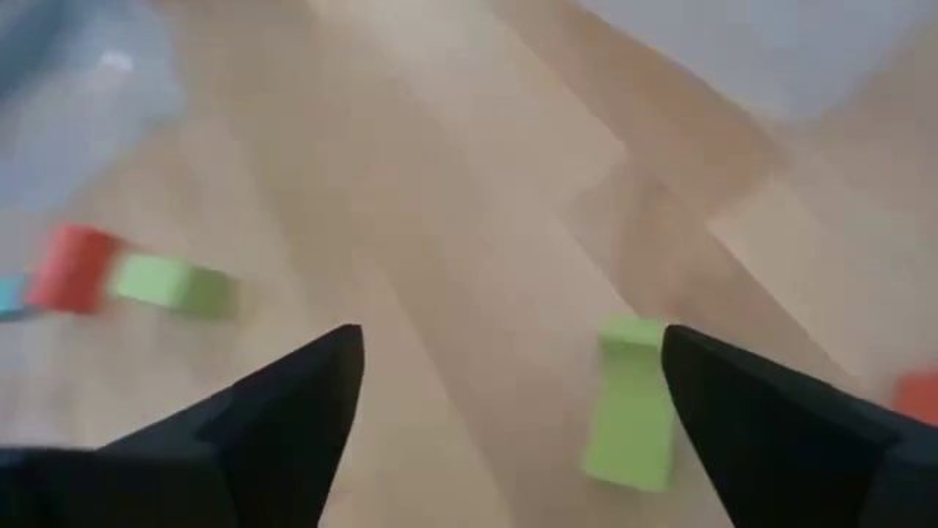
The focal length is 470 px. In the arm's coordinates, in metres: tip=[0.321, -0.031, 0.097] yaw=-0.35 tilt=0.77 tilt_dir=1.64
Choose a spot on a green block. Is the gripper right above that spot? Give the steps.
Green block: pixel (630, 420)
Going straight down, the gripper lands at: (582, 375)
Offset right in the picture ≈ 0.020 m
Offset up in the picture ≈ -0.018 m
Picture right, in the arm's axes = (cos(yaw), sin(yaw)) = (cos(-0.35), sin(-0.35)) = (0.939, -0.343)
Picture up, in the arm's axes = (-sin(yaw), cos(yaw)) = (0.343, 0.939)
Move = offset right * picture right + offset up * picture up = 0.020 * (0.939, -0.343) + (-0.018) * (0.343, 0.939) = (0.013, -0.024) m
New position = tip + move = (0.321, -0.031) + (0.013, -0.024) = (0.334, -0.055) m
Distance to move = sqrt(0.013^2 + (-0.024)^2) = 0.027 m
Lined up (within 0.02 m)? 0.027 >= 0.02, so no
